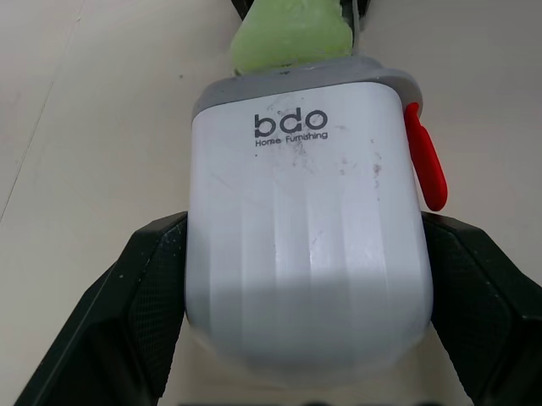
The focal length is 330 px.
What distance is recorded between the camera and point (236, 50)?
0.117 m

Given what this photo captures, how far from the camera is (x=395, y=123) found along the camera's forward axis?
86 mm

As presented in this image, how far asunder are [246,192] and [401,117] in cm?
4.7

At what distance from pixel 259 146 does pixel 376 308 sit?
47 mm

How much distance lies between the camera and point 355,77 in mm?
89

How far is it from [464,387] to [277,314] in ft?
0.136

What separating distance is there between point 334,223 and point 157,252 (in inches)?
1.55

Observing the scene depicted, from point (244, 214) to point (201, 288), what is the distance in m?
0.019

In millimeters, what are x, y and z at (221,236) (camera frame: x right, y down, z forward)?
(-12, 8, 77)

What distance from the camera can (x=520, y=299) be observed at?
0.058m

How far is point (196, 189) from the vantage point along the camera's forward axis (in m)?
0.087

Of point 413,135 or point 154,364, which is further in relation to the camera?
point 413,135

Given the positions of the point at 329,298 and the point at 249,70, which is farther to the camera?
the point at 249,70

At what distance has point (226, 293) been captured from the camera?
7.2 cm

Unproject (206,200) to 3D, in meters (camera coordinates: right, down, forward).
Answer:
(-0.016, -0.001, 0.084)

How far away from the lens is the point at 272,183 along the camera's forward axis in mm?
80

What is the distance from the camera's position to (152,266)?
70 millimetres

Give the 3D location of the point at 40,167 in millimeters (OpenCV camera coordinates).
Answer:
(-131, -20, 187)

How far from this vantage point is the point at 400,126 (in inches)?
3.44

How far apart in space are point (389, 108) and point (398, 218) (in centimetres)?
3.1
